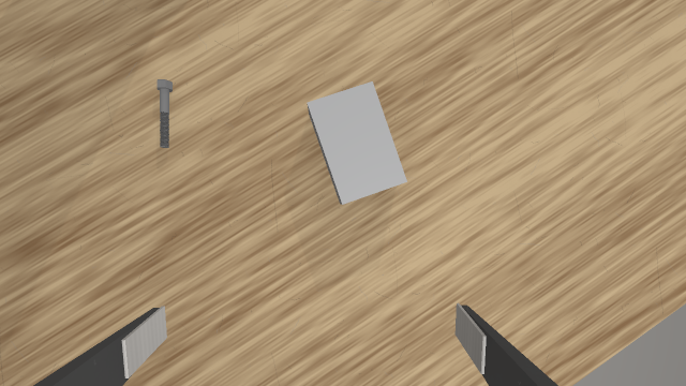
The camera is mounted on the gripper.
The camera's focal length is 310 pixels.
- depth separation the block at (x=356, y=143) to point (x=596, y=25): 4 cm
- point (x=658, y=371) vs the bolt at (x=164, y=110) depth delta: 68 cm
- estimated depth of point (x=0, y=90): 18 cm
- direct distance the block at (x=356, y=143)–the bolt at (x=164, y=110): 11 cm
